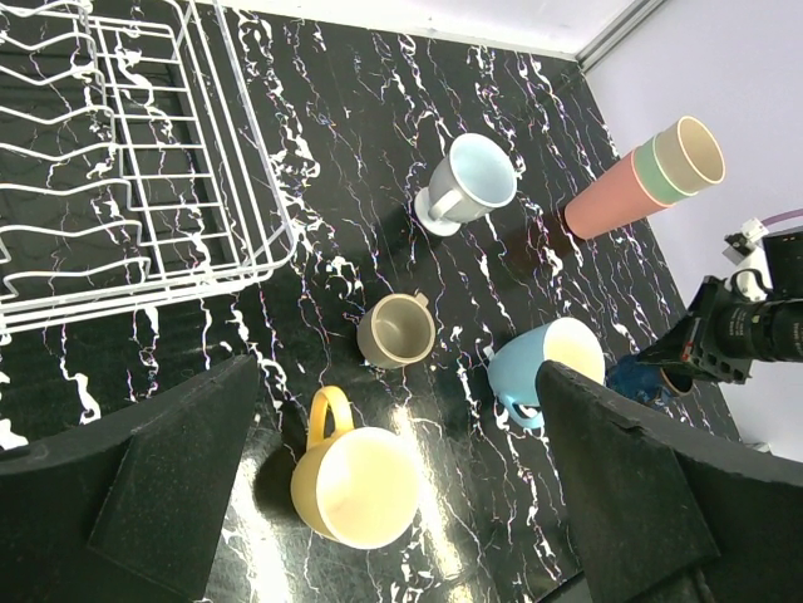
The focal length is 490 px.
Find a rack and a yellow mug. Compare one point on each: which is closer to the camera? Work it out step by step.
Rack: pixel (143, 197), depth ≈ 42.8 cm
Yellow mug: pixel (355, 476), depth ≈ 36.8 cm
Comparison: 36.8 < 42.8
Closer to the camera: yellow mug
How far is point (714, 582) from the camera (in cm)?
6.9
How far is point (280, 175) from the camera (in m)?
0.505
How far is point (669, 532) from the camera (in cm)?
7.7
